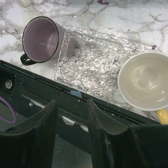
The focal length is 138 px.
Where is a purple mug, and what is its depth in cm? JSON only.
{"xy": [39, 40], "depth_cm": 31.9}
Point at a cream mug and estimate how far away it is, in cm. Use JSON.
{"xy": [150, 80], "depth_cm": 27.2}
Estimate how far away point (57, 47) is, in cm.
25.3
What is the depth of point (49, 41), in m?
0.345
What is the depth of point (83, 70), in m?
0.247
